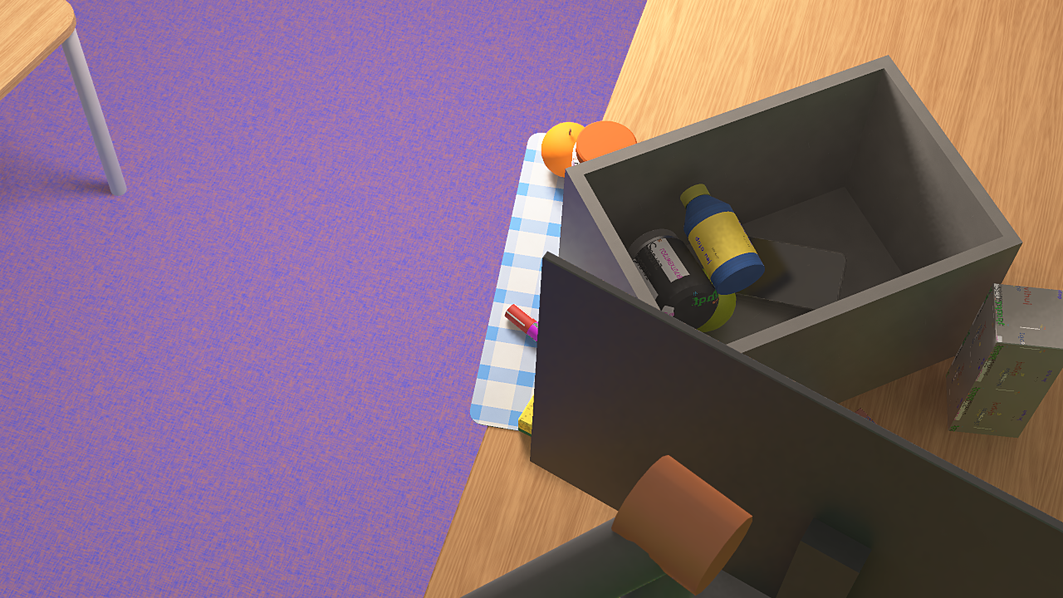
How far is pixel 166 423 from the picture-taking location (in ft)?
8.627

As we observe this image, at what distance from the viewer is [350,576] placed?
250.2 centimetres

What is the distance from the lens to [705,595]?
1630mm

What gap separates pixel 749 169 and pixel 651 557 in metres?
0.804

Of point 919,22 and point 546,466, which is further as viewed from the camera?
point 919,22

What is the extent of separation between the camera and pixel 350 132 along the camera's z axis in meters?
2.944

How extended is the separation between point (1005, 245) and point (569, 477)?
48.9 centimetres

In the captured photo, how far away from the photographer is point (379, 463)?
2.602m

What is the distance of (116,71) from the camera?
118.20 inches

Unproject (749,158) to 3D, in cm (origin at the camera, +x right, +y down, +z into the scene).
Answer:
(23.6, -15.2, 175.2)

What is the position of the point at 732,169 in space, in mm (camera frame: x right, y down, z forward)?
(218, -141, 1756)

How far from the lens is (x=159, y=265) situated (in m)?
2.785

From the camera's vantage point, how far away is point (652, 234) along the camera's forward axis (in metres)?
1.726

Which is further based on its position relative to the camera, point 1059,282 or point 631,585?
point 1059,282

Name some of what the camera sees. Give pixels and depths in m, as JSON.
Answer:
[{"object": "jar", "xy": [674, 277], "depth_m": 1.678}, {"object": "bottle", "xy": [720, 242], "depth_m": 1.670}]

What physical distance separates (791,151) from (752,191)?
0.219ft

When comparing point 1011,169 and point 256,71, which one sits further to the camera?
point 256,71

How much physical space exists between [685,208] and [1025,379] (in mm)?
403
